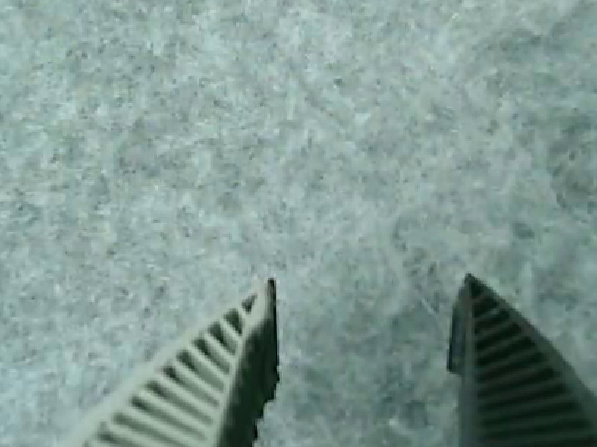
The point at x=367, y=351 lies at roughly 16 cm from the camera.
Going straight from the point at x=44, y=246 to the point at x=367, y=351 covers 9 cm.
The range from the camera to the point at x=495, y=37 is 17 cm.
